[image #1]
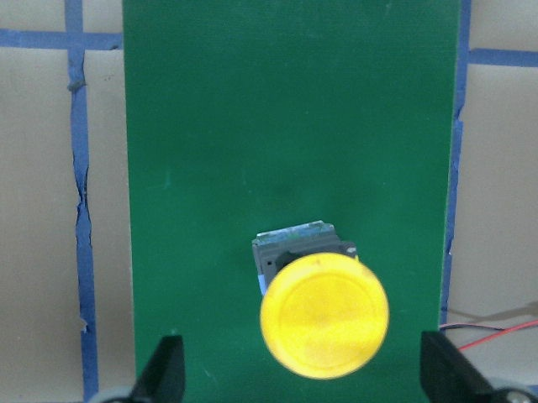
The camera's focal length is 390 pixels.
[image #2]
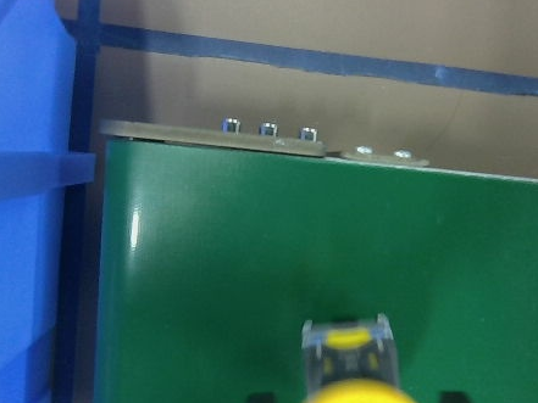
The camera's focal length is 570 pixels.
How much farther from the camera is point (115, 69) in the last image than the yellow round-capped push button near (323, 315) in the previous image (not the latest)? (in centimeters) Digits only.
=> 14
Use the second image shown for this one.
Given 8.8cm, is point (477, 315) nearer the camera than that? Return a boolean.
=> False
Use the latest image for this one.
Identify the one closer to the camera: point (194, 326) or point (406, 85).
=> point (194, 326)
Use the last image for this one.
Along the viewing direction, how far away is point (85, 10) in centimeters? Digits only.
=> 27
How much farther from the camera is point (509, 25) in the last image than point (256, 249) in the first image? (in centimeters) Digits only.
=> 9
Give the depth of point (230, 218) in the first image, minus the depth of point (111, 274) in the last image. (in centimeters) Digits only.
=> -3
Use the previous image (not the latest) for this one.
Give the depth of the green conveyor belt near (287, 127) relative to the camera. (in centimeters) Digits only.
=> 18
